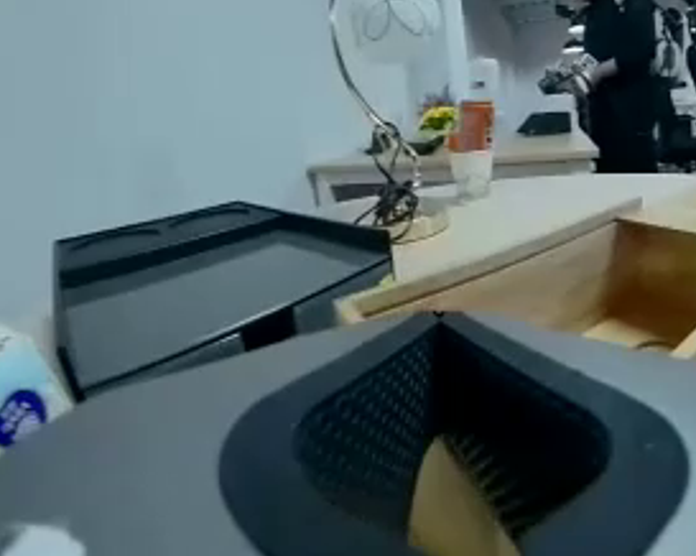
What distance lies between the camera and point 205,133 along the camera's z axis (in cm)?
111.2

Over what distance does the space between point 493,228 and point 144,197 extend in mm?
914

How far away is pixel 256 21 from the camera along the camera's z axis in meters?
1.160

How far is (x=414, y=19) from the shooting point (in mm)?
438

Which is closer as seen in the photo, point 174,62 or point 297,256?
point 297,256

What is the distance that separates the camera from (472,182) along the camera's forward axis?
593 millimetres

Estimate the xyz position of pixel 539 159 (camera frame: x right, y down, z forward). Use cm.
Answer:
(58.0, -33.5, 103.7)

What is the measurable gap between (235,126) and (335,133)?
0.571m

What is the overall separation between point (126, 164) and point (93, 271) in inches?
30.67

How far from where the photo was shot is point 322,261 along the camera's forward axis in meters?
0.309

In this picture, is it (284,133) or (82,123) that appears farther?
(284,133)

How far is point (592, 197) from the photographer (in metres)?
0.512

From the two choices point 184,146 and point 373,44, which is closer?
point 373,44

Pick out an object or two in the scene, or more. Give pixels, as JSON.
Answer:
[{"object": "box", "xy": [681, 276]}]

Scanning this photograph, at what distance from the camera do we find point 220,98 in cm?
112.4

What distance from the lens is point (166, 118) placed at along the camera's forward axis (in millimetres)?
996

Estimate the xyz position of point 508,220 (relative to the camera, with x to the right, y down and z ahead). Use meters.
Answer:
(0.211, -0.068, 0.481)

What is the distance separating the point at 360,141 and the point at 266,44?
2.394ft
